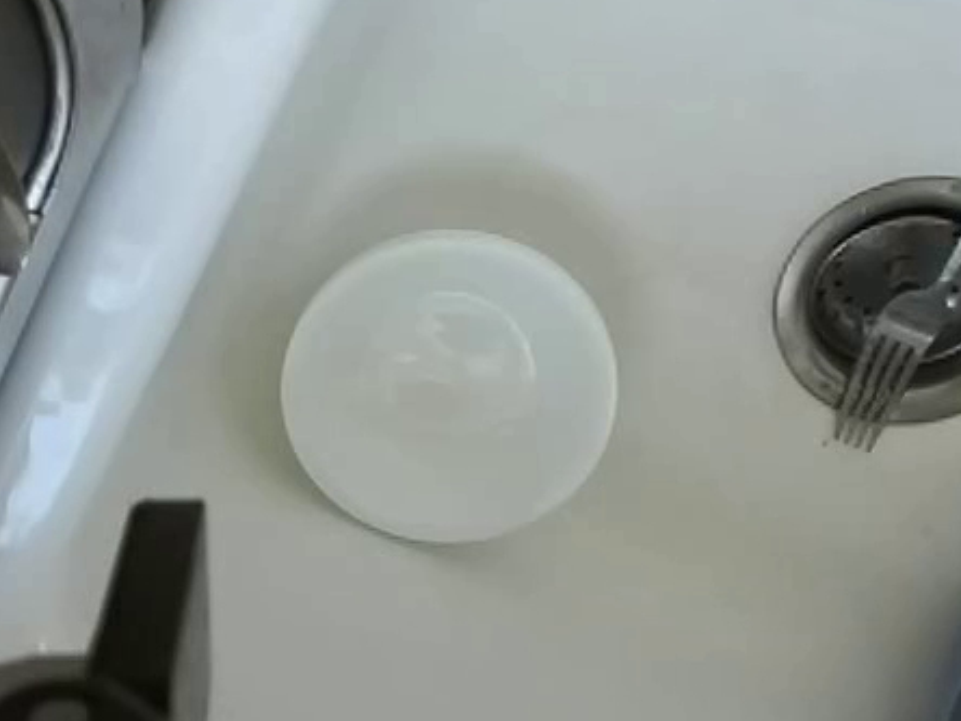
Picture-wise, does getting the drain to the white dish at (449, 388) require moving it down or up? Down.
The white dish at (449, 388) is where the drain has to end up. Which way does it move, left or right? Left.
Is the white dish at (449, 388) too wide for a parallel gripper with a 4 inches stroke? Yes.
